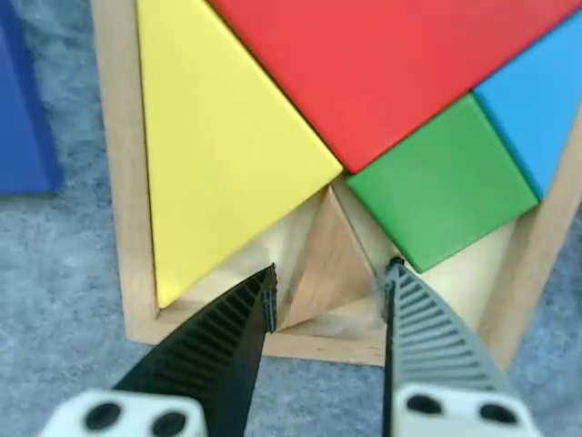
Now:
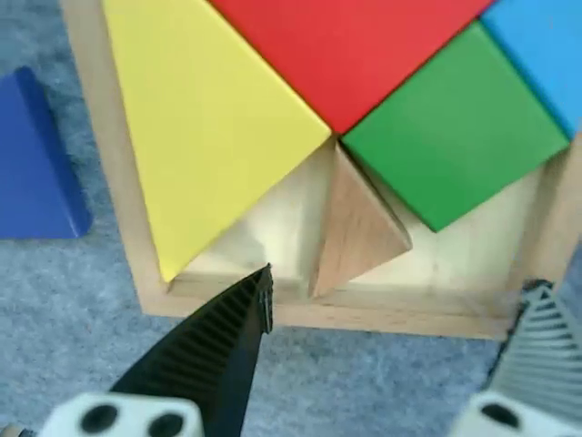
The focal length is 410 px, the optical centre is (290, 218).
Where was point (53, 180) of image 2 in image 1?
[24, 122]
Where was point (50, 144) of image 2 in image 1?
[25, 83]
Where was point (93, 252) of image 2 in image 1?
[59, 218]
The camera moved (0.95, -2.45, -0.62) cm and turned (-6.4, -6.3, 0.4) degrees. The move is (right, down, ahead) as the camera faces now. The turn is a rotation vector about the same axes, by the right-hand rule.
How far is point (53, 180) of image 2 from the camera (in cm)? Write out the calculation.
In image 1: (24, 122)
Lens distortion: small
Corrected for the turn = (24, 122) rotated by (6.4, 6.3, -0.4) degrees = (76, 82)
Parallax in y = 82 - 180 = -98 px
Pixels from centre = 82 - 218 = -136 px
Depth = (focal length * move down - pixels from centre * move ahead) / parallax = (410 * (-2.45) - (-136) * (-0.62)) / (-98) = (-1004.5 - 84.32) / (-98) = -1088.82 / (-98) = 11.1 cm
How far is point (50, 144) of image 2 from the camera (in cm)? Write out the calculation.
In image 1: (25, 83)
Lens distortion: small
Corrected for the turn = (25, 83) rotated by (6.4, 6.3, -0.4) degrees = (74, 42)
Parallax in y = 42 - 144 = -102 px
Pixels from centre = 42 - 218 = -176 px
Depth = (focal length * move down - pixels from centre * move ahead) / parallax = (410 * (-2.45) - (-176) * (-0.62)) / (-102) = (-1004.5 - 109.12) / (-102) = -1113.62 / (-102) = 10.9 cm
